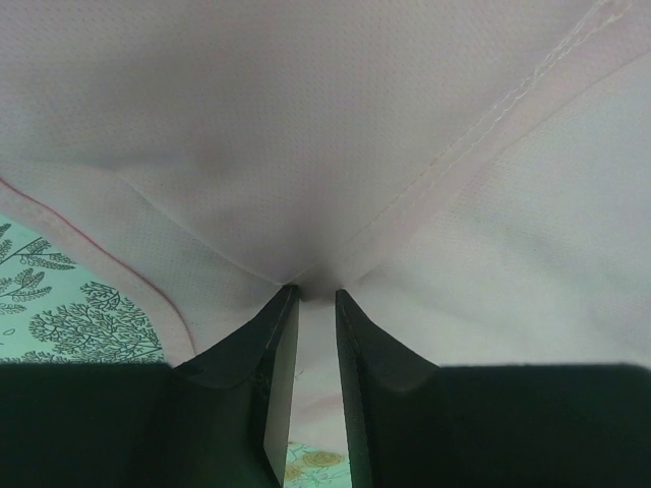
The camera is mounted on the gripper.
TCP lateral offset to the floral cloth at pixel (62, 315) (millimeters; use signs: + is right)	-100
